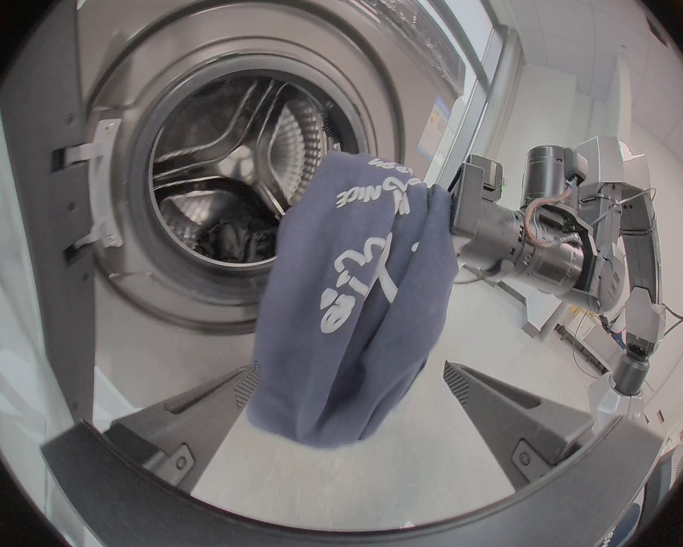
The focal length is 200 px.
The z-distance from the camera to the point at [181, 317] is 23.1 cm.
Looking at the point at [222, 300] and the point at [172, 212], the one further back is the point at [172, 212].
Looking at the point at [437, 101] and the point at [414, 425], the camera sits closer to the point at [437, 101].
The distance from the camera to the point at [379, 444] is 39.4 cm.
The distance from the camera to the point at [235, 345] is 31.5 cm.
